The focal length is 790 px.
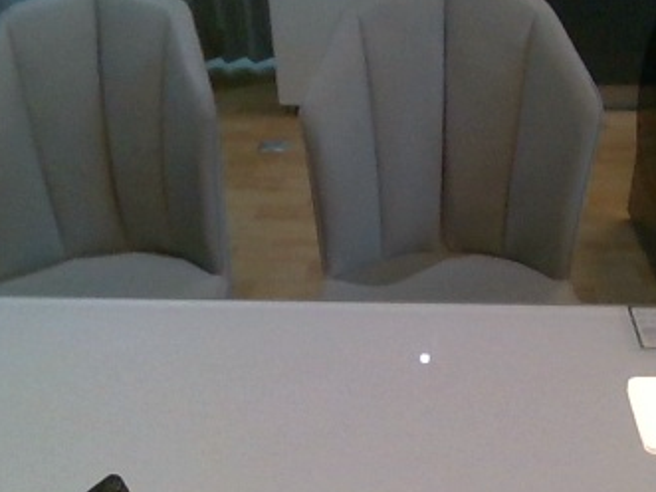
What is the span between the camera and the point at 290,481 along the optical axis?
0.599 metres

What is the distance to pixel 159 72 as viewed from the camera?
1270mm

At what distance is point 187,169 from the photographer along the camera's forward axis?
1316 millimetres

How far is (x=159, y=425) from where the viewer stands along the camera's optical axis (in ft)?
2.200

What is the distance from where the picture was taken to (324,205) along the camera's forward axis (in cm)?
126.1

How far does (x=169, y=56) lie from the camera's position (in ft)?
4.112

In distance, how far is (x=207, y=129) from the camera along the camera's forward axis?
1288 millimetres

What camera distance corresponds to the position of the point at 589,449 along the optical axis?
60.7cm

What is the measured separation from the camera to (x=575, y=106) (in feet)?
3.691

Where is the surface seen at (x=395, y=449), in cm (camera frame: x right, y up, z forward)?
(5.4, -16.4, 62.5)
